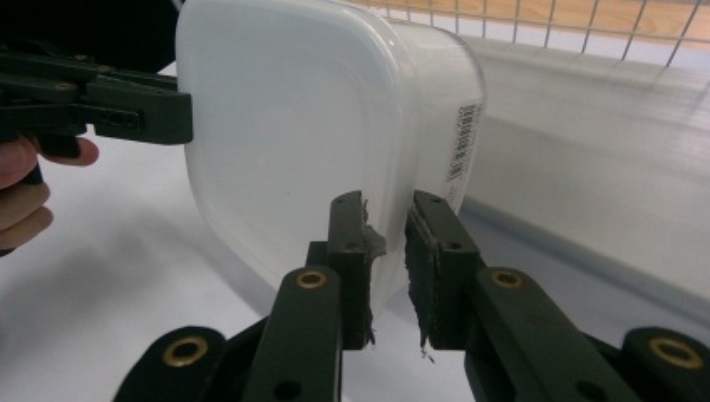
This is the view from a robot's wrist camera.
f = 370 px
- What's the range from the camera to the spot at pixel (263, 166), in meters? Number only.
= 0.156
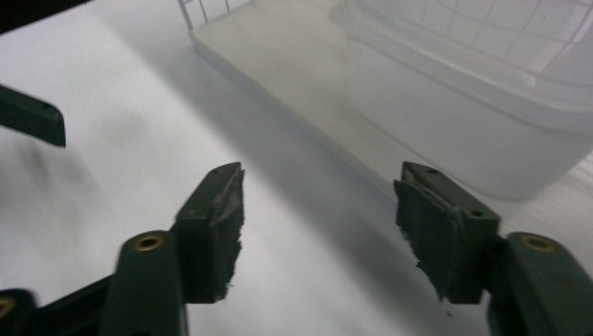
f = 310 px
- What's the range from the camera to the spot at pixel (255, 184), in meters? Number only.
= 0.184
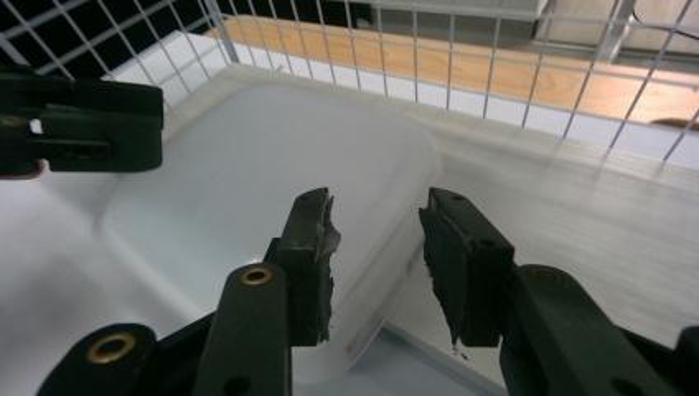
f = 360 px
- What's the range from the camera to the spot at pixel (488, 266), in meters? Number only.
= 0.068
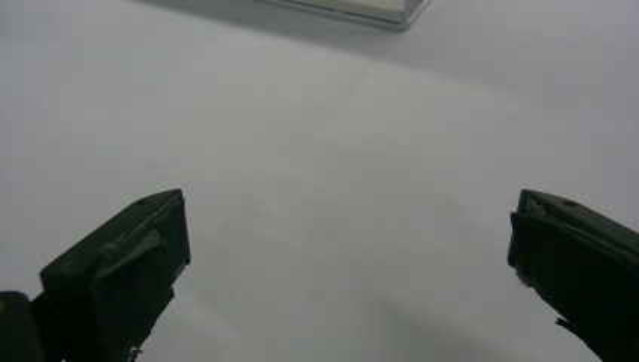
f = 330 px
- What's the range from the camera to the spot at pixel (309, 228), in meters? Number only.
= 0.167
